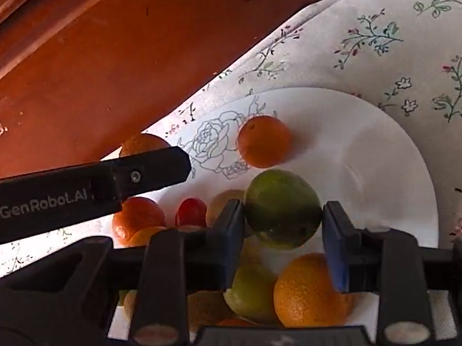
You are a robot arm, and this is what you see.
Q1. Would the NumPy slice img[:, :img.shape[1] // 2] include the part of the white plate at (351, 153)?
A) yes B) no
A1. B)

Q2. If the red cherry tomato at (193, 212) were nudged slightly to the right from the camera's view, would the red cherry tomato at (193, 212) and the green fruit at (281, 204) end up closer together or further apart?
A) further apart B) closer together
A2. B)

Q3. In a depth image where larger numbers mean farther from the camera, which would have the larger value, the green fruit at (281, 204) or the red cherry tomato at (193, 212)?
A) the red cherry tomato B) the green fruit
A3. A)

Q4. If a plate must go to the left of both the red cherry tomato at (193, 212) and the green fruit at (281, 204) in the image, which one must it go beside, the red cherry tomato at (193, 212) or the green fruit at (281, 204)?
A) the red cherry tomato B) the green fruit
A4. A)

